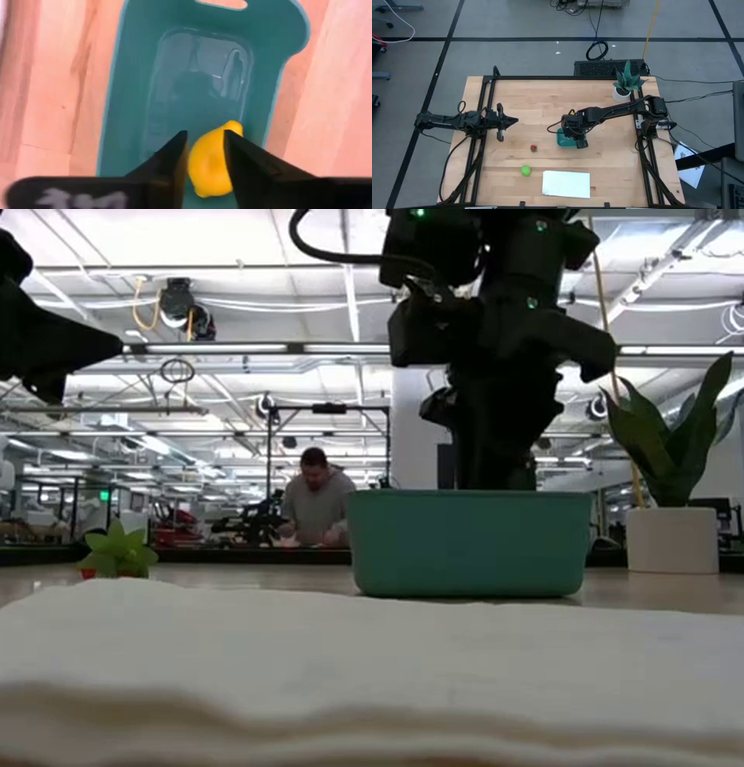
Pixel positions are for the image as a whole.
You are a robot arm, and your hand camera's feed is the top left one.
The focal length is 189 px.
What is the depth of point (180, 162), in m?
0.07
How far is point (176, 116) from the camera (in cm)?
17.1
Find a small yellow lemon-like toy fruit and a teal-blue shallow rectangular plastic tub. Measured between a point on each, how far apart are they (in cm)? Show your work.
Small yellow lemon-like toy fruit: at (210, 159), depth ≈ 13.6 cm
Teal-blue shallow rectangular plastic tub: at (133, 104), depth ≈ 14.9 cm
Gap in the image plane ≈ 7.1 cm
Depth gap = 14.9 - 13.6 = 1.3 cm
Total distance = √(gap in the image plane² + depth gap²) = √(7.1² + 1.3²) = 7.2 cm
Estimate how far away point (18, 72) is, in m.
0.17
